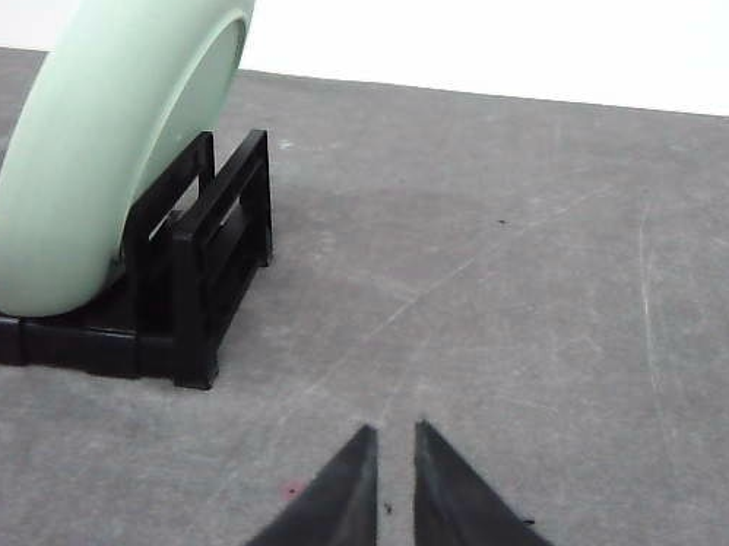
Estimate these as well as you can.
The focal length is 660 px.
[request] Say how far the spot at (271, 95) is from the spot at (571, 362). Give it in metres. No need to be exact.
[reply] 0.43 metres
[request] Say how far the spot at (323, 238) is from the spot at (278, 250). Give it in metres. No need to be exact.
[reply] 0.03 metres
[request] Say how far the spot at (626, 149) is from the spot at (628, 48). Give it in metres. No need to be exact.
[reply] 0.13 metres
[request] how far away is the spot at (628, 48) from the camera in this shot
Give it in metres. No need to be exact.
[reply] 0.65 metres
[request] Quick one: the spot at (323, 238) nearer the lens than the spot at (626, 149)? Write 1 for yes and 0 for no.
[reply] 1
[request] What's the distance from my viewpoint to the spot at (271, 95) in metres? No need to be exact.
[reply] 0.65 metres
